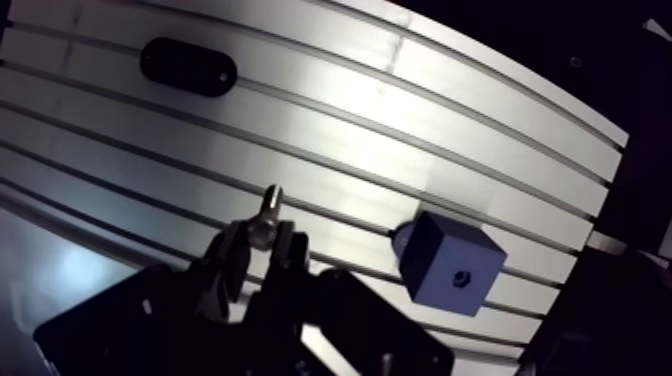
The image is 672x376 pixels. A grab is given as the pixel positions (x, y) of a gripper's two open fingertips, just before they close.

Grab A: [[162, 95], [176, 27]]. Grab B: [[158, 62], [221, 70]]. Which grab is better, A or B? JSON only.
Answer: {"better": "A", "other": "too_narrow"}

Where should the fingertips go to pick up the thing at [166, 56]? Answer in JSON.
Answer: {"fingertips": [[179, 98], [200, 33]]}

